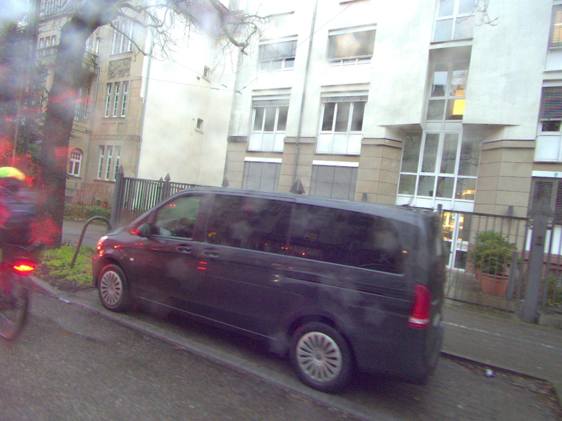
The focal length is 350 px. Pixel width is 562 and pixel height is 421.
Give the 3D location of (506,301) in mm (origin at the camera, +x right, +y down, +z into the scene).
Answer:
(5443, 2125, 8116)

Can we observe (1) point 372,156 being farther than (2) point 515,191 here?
Yes

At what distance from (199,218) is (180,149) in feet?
72.3

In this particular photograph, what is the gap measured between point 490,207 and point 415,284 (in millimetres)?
11163

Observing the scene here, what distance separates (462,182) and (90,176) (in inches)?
890

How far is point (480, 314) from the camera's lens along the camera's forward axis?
6.66 m

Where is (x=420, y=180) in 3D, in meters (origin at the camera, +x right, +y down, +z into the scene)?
(6.16, -1.28, 15.03)

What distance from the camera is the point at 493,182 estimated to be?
39.8ft

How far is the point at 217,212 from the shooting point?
4148mm

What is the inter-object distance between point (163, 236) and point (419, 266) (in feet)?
10.6

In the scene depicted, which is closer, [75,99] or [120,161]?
[75,99]

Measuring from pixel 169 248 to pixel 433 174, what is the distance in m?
12.0

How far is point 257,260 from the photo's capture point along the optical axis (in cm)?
360

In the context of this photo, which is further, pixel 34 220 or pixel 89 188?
pixel 89 188

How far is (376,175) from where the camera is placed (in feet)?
46.2

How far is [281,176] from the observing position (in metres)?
16.3

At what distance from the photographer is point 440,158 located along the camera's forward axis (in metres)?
13.5

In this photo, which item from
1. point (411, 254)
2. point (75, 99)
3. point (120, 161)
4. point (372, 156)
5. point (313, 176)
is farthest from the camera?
point (120, 161)

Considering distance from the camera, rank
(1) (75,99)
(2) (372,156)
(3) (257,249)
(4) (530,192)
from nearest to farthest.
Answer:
(3) (257,249)
(1) (75,99)
(4) (530,192)
(2) (372,156)

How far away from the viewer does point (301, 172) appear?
15.9 metres

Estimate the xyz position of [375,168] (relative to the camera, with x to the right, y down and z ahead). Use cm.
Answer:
(388, -166, 1413)

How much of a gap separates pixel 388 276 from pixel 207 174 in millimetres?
24575

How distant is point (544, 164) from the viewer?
1133cm
